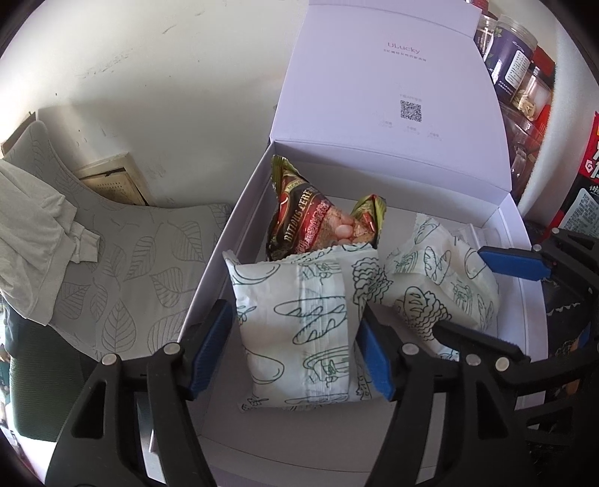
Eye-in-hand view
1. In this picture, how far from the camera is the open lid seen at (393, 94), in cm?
15.2
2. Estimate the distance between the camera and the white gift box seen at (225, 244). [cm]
12.4
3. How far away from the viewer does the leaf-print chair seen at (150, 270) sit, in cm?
49.3
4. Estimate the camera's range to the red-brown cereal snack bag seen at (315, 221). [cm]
12.8
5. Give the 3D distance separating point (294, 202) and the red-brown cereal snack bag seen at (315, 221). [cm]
1.9
